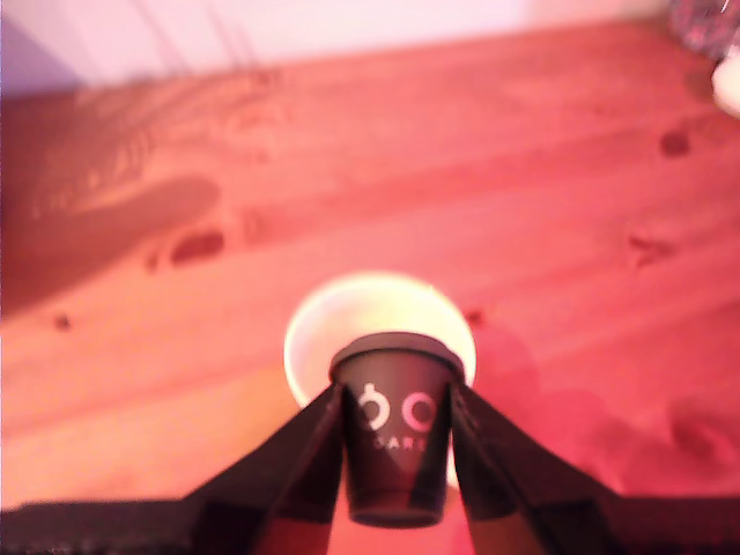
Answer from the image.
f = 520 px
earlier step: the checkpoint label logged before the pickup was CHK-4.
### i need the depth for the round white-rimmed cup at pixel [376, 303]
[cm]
approximately 25.8 cm

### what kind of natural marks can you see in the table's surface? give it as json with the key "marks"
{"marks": "dark wood knots"}

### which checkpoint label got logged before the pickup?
the label logged before the pickup was CHK-4.

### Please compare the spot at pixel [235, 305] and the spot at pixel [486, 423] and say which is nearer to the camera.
the spot at pixel [486, 423]

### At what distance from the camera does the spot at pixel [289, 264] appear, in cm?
approximately 35.4 cm

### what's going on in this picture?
a gripper is holding a small dark cup-shaped object above a round white item on a wooden surface, under reddish light.

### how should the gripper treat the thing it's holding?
keep a gentle, steady grip on its sides so it doesn't get squashed or slip.

